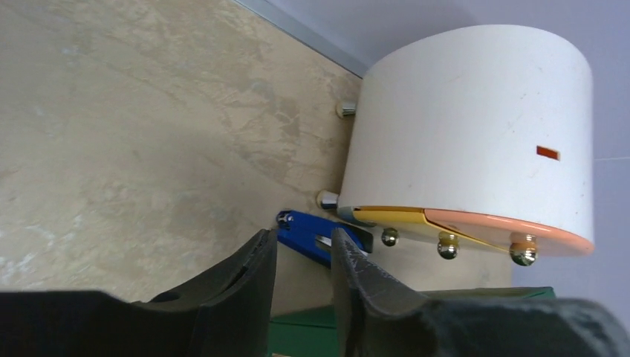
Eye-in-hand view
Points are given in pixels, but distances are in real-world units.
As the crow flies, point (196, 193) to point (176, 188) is 0.019 metres.
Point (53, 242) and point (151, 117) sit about 0.128 metres from each other.
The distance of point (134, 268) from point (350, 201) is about 0.206 metres.
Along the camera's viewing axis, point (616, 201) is 0.657 metres out.
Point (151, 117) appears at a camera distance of 0.291 metres.
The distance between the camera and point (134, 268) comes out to 0.279 metres.
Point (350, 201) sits 0.317 metres from the camera.
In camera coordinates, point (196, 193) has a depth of 0.314 metres.
